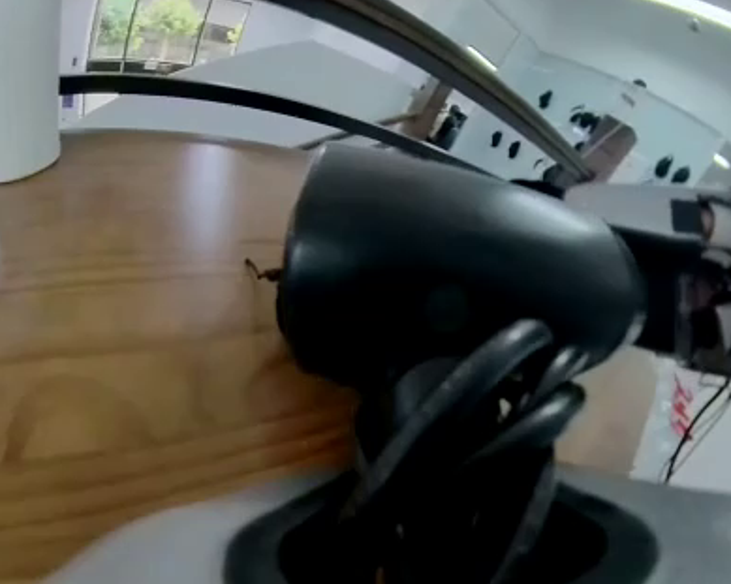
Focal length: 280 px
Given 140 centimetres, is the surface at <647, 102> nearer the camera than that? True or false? False
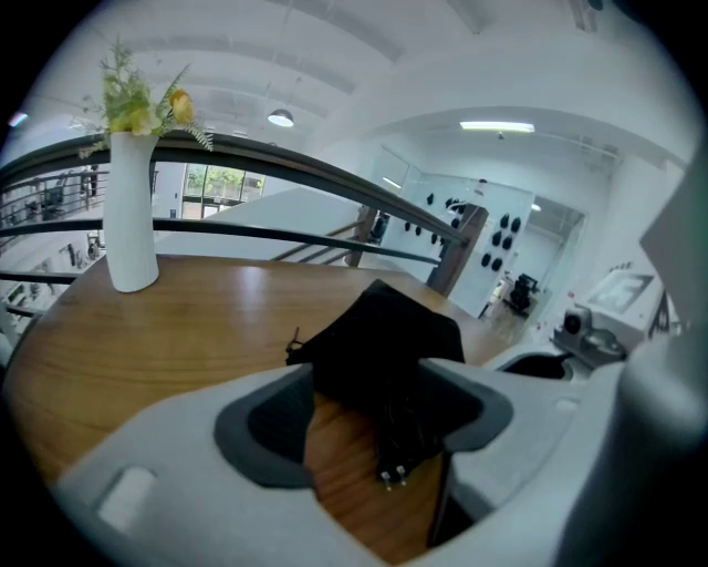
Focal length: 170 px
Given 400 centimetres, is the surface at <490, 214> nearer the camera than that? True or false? True
